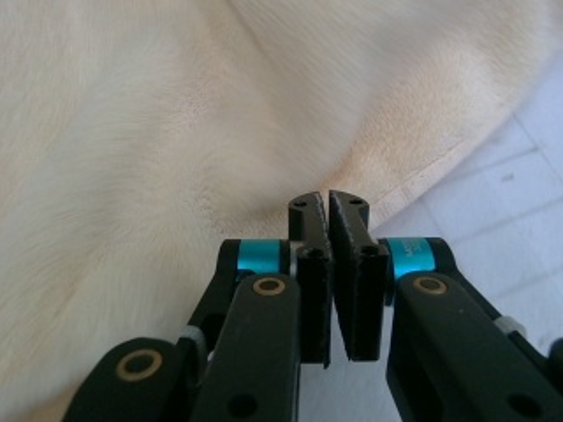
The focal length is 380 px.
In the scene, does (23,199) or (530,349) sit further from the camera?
(23,199)

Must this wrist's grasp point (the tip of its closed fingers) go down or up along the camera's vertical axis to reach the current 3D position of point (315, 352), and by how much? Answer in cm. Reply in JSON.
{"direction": "down", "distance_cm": 2.4}

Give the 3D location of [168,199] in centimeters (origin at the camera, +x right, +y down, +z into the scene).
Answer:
(-3.8, -0.4, 13.0)

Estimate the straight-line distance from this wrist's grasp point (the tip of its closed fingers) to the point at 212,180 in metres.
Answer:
0.039

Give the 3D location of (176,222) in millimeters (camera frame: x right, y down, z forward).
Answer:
(-33, 4, 119)

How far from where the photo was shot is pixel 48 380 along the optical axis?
0.359 feet

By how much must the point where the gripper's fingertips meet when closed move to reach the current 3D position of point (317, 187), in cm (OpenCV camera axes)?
(0.1, -1.4, 0.5)

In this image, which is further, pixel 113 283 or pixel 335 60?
pixel 335 60

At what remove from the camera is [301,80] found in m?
0.143

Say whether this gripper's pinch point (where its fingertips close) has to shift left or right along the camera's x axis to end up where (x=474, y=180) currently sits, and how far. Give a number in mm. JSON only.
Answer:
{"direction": "right", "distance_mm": 55}

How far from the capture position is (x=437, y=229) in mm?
122

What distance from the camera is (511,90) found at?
0.142 metres

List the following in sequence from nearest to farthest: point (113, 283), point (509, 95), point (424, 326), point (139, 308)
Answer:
1. point (424, 326)
2. point (139, 308)
3. point (113, 283)
4. point (509, 95)

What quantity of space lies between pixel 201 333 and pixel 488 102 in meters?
0.131

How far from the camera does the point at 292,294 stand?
6.9cm

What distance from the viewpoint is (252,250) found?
8.6 centimetres

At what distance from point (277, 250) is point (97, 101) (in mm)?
105

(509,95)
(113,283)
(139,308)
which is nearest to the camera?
(139,308)

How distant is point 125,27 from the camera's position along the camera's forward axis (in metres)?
0.159

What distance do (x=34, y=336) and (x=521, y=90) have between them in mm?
186

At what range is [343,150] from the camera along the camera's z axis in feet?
0.443

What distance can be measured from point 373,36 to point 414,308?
0.122 metres

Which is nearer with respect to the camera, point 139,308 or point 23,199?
point 139,308

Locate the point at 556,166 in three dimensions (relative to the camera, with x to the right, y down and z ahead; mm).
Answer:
(95, -15, 130)

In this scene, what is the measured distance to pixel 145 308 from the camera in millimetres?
97

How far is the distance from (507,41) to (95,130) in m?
0.163

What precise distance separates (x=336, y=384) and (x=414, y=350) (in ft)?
0.156
